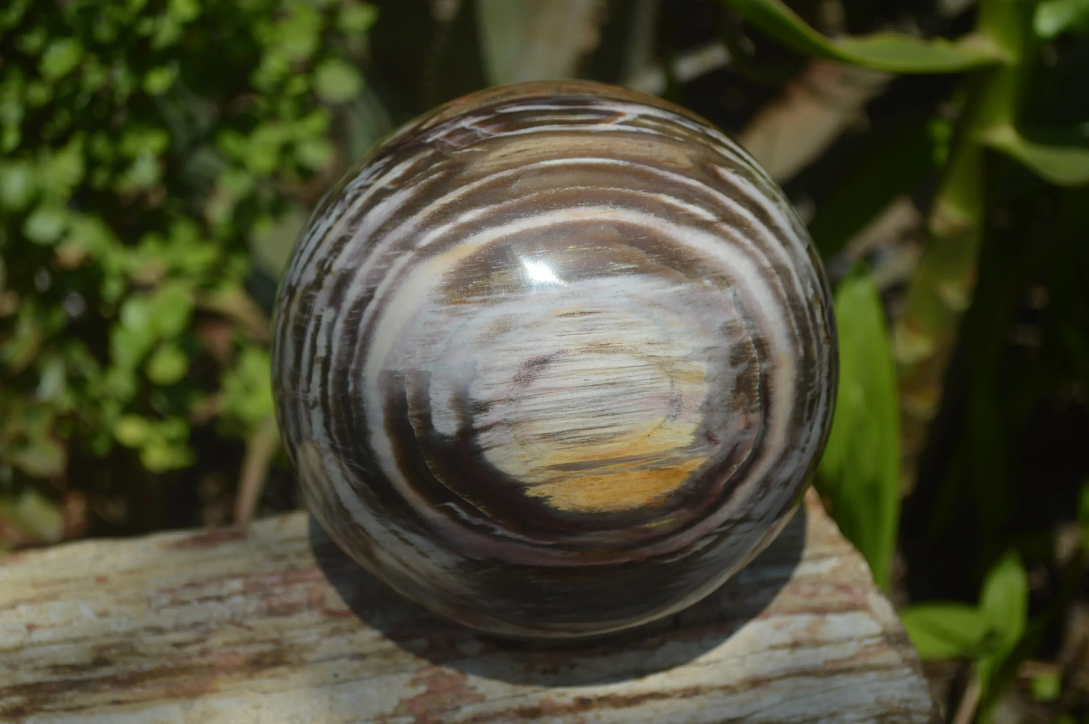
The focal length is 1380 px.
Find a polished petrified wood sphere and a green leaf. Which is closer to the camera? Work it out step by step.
Polished petrified wood sphere: pixel (552, 360), depth: about 23.9 cm
Green leaf: pixel (865, 430), depth: about 35.3 cm
Depths: 23.9 < 35.3
Closer to the camera: polished petrified wood sphere
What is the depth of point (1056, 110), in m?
0.382
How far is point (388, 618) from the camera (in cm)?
30.2
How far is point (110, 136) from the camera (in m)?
0.346
